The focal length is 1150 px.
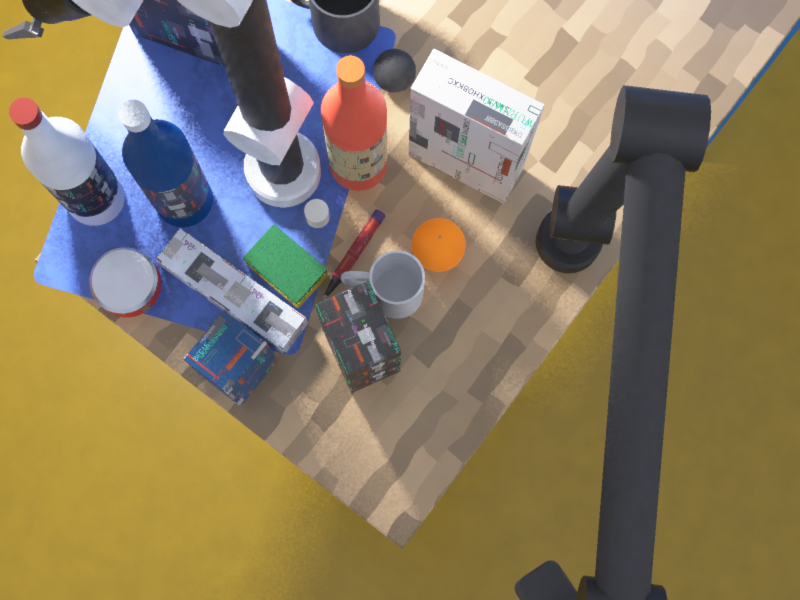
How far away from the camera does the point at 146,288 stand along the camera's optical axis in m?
1.439

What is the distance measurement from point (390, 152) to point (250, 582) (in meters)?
1.108

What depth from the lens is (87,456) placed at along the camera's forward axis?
7.647 feet

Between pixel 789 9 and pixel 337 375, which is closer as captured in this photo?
pixel 337 375

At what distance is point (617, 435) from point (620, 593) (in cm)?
13.4

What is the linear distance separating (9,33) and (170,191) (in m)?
0.263

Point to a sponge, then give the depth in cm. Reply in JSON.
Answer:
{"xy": [285, 266], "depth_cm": 145.1}

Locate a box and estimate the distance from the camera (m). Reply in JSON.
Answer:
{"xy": [359, 336], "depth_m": 1.307}

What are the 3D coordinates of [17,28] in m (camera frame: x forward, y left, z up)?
(1.321, 0.438, 0.311)

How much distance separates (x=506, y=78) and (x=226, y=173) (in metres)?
0.392

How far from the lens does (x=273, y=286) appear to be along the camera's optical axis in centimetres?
146.1

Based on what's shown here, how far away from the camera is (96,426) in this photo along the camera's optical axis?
2344mm

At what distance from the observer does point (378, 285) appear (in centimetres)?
147.4

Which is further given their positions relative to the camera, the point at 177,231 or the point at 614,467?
the point at 177,231

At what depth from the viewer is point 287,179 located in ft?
4.769

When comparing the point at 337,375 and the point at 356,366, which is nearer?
the point at 356,366

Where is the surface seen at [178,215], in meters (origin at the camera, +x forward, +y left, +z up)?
(1.440, 0.276, 0.105)

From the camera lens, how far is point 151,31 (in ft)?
4.965

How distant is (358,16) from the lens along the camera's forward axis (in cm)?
144.9
